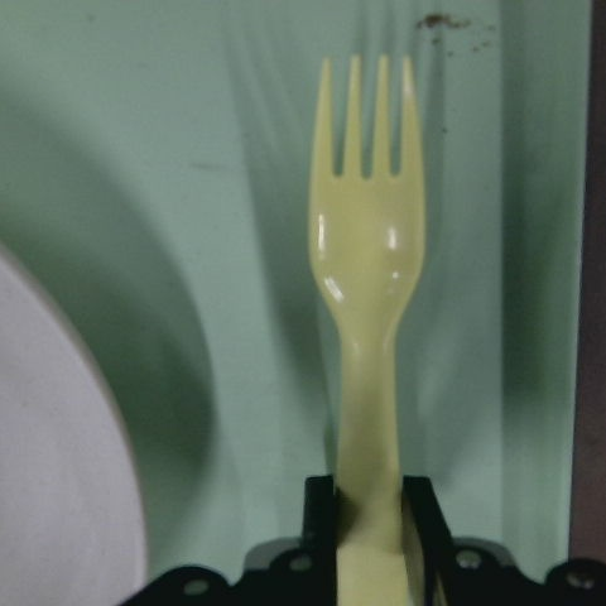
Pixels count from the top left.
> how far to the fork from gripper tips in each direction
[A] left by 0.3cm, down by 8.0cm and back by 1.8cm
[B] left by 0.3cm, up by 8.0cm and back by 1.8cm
B
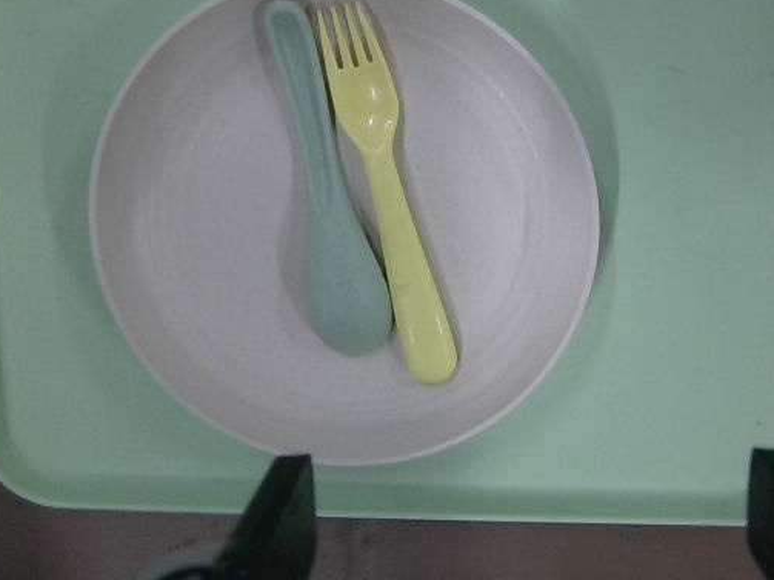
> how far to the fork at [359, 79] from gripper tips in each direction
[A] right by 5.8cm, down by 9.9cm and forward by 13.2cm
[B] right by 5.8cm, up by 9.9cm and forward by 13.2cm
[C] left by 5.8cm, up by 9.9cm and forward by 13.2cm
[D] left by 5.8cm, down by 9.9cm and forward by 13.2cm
C
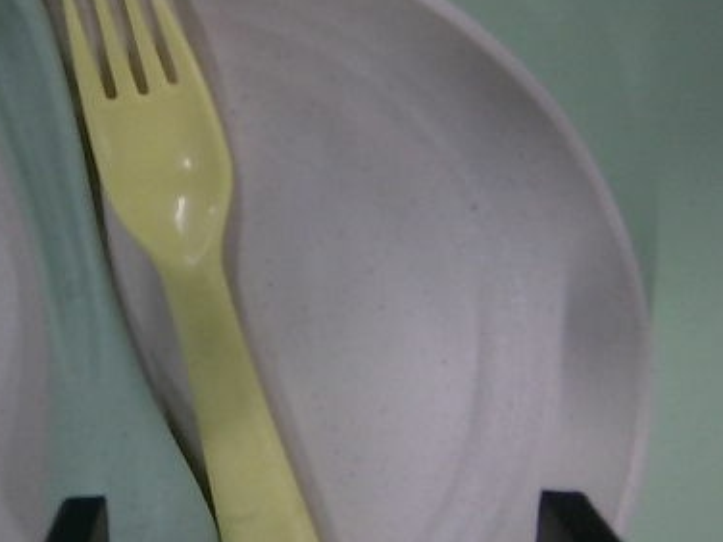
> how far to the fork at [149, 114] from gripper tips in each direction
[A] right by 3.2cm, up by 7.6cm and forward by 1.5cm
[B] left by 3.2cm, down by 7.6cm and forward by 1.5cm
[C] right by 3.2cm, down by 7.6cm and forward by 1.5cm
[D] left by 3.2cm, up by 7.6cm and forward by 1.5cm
D
